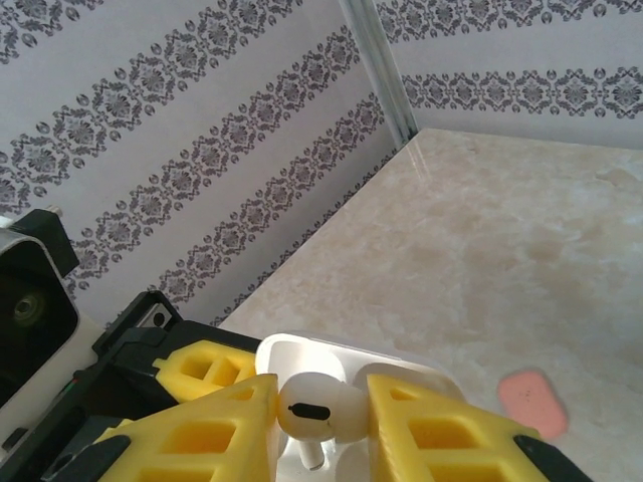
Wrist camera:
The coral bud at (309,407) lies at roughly 8.3 cm from the camera.
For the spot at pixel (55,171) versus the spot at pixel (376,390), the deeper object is the spot at pixel (55,171).
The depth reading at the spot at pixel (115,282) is 60.2 cm.
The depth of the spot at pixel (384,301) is 53.1 cm.
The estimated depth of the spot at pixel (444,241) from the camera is 55.6 cm.
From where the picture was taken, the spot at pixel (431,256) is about 54.8 cm away.
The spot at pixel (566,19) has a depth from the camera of 48.1 cm.
